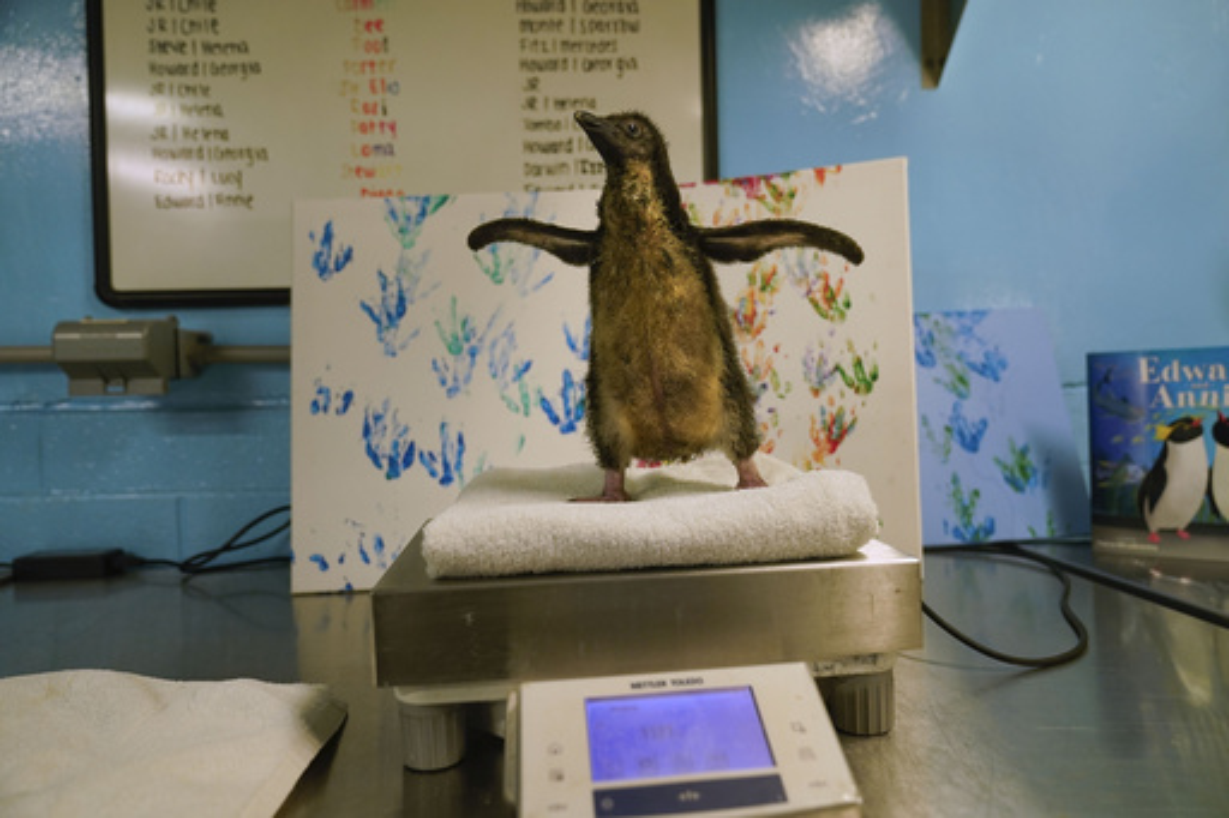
[request] What's the range from the camera to the blue lcd screen at <675, 735>? Roughly is fine.
[reply] 0.48 m
[request] Report the depth value at pixel <860, 190>. Roughly is fine.
[reply] 0.99 m
[request] How far does the camera sit from pixel <608, 692>? Roughly is fine.
[reply] 0.51 m
[request] Let me know the depth of the penguin chick at <661, 308>. Roughly is fine.
[reply] 0.66 m
[request] Give me the depth of the stainless steel scale platform. Roughly is fine.
[reply] 0.54 m
[request] Judging from the image, how far is the stainless steel scale platform at <637, 634> from the blue lcd screen at <675, 735>? Roughly is fine.
[reply] 0.07 m
[request] Looking at this photo, what's the depth of pixel <853, 682>? Roughly is fine.
[reply] 0.59 m
